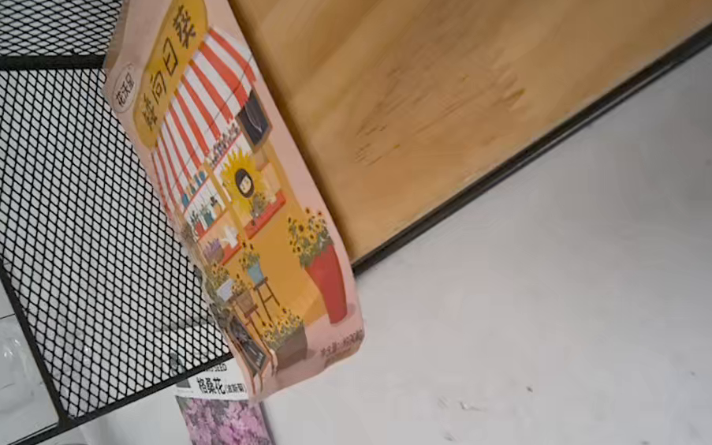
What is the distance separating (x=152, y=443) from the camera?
42.3cm

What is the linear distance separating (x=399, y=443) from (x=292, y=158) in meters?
0.114

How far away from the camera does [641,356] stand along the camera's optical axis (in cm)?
13.9

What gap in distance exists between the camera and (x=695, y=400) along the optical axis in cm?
13.1

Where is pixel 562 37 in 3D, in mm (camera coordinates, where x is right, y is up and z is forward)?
(46, 38, 129)

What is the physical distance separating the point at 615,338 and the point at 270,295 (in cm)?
13.7

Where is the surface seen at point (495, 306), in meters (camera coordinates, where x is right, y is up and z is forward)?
(0.044, -0.026, 0.167)

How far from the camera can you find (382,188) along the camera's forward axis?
173 millimetres

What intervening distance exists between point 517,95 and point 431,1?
0.111ft

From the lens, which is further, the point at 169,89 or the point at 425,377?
the point at 169,89

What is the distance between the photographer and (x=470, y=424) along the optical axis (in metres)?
0.182

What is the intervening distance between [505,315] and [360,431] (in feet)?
0.312

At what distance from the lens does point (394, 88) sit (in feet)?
0.534

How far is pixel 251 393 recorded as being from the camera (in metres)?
0.266

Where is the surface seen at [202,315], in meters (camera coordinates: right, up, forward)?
(-0.080, -0.046, 0.269)

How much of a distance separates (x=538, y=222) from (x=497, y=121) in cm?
3.0

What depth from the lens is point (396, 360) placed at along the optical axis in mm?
202

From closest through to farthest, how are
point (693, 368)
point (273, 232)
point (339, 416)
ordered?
point (693, 368) → point (273, 232) → point (339, 416)

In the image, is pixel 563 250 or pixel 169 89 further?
pixel 169 89

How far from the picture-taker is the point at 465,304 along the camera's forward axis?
17.5 cm

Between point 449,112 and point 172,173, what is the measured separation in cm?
15.7

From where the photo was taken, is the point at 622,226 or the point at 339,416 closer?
the point at 622,226

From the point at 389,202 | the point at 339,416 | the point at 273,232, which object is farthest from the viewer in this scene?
the point at 339,416
